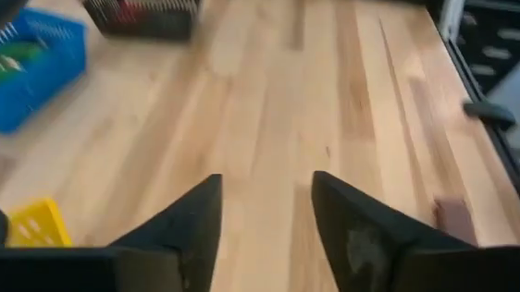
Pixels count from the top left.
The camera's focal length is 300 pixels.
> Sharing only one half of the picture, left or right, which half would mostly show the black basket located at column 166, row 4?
Left
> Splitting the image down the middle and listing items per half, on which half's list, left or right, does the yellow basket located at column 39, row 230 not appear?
Right
